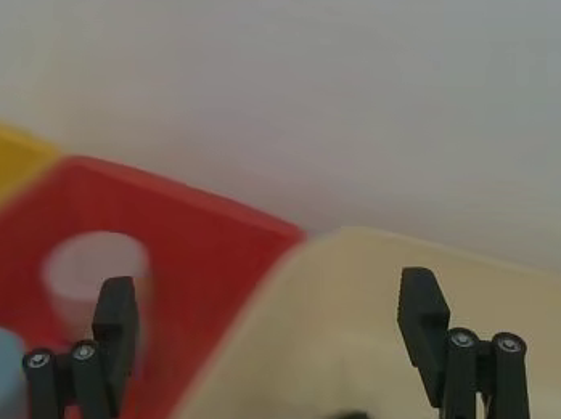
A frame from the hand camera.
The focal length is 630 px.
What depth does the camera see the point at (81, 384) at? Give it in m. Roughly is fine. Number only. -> 0.14
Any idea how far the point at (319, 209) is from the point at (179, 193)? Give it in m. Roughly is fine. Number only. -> 0.09
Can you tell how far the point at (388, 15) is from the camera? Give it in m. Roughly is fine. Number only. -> 0.31
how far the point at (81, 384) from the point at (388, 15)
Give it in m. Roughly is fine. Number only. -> 0.24
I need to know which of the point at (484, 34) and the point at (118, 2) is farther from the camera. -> point at (118, 2)
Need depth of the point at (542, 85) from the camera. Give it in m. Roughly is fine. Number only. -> 0.30
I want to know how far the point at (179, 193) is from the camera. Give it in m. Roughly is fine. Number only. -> 0.38
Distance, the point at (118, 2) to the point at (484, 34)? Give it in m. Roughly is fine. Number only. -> 0.21
